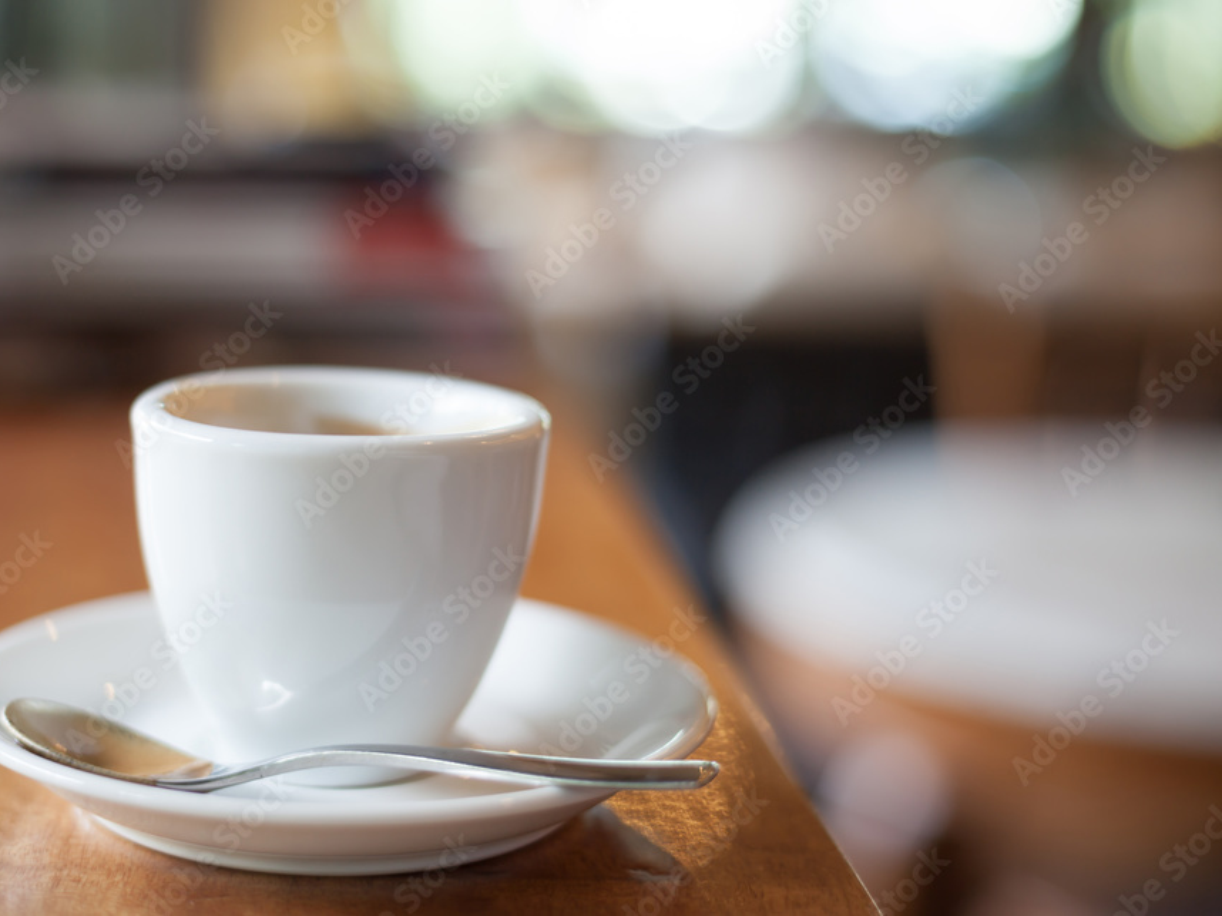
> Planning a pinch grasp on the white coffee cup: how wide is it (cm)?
6.4 cm
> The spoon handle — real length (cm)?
7.8 cm
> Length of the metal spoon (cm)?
10.2 cm
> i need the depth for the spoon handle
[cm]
27.7 cm
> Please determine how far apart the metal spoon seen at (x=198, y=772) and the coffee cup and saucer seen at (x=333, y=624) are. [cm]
3.0 cm
